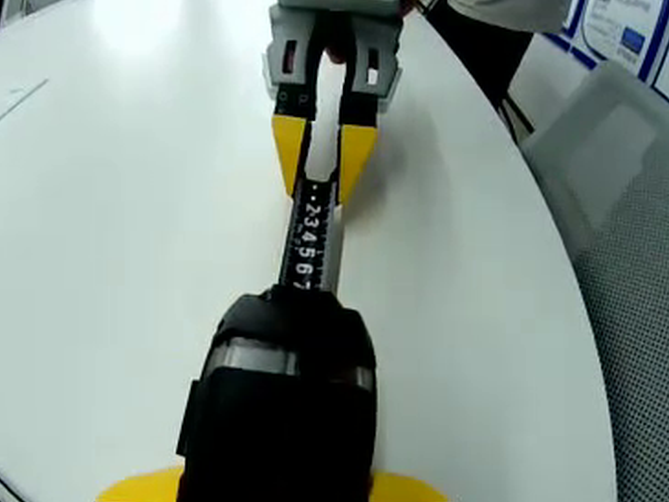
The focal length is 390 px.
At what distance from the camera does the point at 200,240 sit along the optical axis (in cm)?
21.5

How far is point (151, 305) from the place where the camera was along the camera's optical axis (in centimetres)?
18.0

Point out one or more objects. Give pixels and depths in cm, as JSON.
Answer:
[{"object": "black tape measure", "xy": [274, 409], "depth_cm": 7.4}, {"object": "white table", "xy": [63, 217], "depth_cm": 21.1}]

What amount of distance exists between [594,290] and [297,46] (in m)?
0.327

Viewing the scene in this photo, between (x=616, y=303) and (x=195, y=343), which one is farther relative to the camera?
(x=616, y=303)

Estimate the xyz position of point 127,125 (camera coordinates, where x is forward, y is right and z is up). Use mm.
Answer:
(294, -177, 116)

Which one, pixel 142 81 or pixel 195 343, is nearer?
pixel 195 343

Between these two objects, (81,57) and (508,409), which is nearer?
(508,409)

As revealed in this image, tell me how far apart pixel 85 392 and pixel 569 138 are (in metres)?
0.471

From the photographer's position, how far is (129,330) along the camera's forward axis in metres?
0.168

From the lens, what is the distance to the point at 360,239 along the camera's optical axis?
0.782 feet

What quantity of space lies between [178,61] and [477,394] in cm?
46.7

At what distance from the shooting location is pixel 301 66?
0.714ft

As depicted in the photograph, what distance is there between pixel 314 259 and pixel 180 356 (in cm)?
8.1

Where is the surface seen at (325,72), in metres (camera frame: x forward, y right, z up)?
(0.425, -0.006, 0.213)

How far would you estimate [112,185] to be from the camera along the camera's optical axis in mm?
238

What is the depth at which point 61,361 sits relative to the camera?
14.8cm

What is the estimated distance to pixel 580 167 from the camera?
35.7cm
